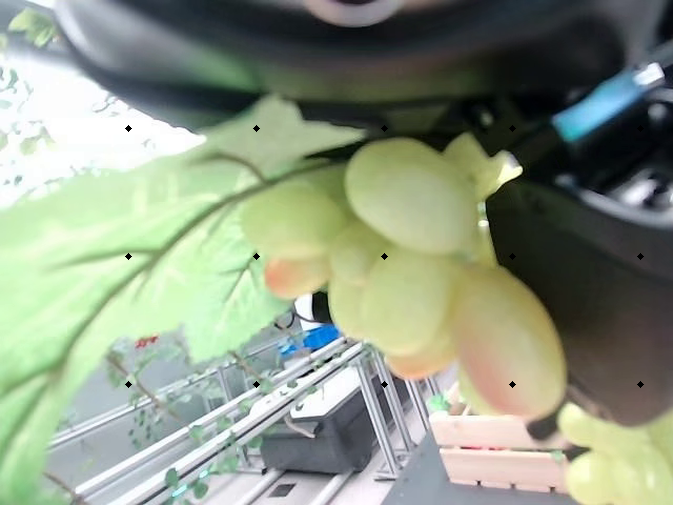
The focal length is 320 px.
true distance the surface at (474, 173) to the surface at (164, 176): 0.064 m
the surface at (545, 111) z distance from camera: 0.062 m
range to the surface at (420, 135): 0.064 m
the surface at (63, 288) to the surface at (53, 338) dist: 0.010 m
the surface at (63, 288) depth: 0.061 m
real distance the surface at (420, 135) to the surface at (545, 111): 0.024 m
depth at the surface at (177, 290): 0.078 m
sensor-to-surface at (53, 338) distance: 0.062 m
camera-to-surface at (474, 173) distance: 0.071 m
